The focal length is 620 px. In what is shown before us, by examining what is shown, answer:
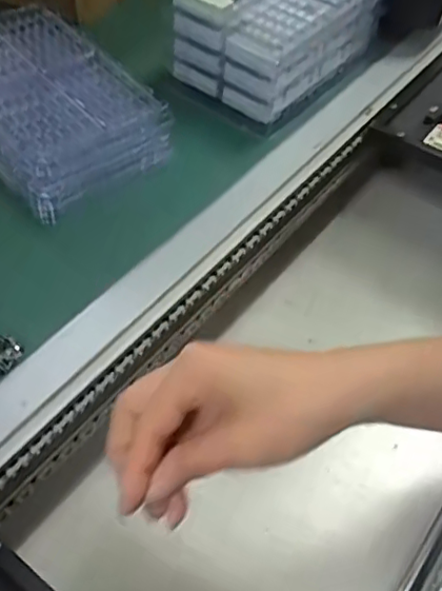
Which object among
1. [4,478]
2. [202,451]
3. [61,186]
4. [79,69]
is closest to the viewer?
[202,451]

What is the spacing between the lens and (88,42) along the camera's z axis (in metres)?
0.57

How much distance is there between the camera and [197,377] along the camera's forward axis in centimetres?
30.3

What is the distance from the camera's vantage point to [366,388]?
0.30 m

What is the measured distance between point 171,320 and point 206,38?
266mm

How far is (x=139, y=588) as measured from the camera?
16.99 inches

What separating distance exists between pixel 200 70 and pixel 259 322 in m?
0.24

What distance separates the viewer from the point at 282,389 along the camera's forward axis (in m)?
0.29

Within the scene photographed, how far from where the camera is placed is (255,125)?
1.898 ft

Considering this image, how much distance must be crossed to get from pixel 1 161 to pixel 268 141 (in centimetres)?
24.2

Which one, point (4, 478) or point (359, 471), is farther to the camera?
point (359, 471)

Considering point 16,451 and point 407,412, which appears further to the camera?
point 16,451

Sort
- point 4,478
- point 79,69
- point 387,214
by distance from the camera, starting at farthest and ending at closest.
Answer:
1. point 387,214
2. point 79,69
3. point 4,478

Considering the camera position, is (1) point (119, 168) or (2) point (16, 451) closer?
(2) point (16, 451)

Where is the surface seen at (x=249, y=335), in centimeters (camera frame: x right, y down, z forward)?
(2.7, 3.8, 59.5)

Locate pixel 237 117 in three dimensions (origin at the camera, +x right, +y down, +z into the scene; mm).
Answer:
(15, -167, 590)

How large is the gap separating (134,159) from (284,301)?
19.1 centimetres

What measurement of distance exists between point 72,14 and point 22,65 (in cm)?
13.1

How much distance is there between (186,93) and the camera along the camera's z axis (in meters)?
0.60

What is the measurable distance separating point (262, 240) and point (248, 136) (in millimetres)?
125

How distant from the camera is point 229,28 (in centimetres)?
54.1

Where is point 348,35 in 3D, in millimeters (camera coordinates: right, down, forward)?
(125, -255, 619)

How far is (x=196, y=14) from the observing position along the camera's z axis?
1.788 ft
